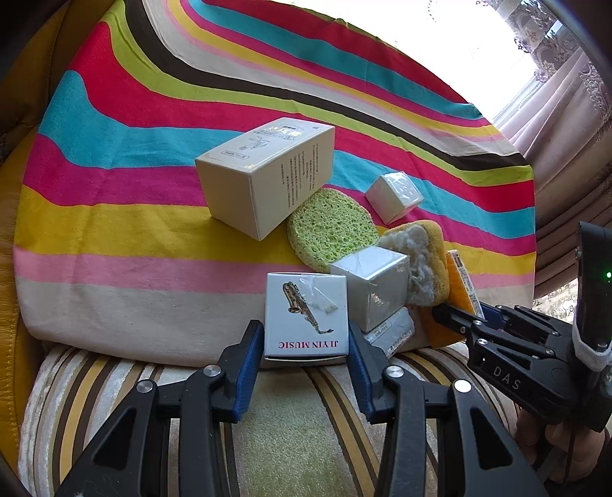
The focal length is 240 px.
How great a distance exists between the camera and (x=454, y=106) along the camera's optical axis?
45.8 centimetres

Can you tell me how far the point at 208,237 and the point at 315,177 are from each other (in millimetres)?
90

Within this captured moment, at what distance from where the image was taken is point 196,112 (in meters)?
0.207

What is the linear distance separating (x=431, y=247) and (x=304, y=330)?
4.33 inches

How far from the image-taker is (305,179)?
15.7 centimetres

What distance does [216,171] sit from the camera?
0.399ft

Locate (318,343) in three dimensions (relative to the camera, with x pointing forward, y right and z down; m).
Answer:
(0.100, 0.007, 0.035)

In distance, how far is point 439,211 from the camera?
0.923ft

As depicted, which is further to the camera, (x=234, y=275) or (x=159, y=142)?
(x=159, y=142)

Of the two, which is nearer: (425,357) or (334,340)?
(334,340)

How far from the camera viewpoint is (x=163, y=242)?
0.143 m

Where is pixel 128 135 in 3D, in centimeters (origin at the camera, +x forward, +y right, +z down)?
(16.3, -17.5, -13.0)

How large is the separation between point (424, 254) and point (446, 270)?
2.3 centimetres

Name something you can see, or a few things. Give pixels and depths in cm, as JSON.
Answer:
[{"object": "striped cushion", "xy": [287, 440], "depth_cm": 8.7}, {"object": "round green sponge", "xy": [329, 229], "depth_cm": 17.7}, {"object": "saxophone", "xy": [303, 308], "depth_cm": 10.5}, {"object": "striped cloth", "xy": [153, 190], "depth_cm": 15.4}, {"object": "large cream box", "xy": [268, 175], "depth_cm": 12.2}]

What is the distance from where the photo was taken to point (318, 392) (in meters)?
0.122

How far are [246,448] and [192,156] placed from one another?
21.8cm

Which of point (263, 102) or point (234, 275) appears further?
point (263, 102)

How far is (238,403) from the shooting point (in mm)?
67
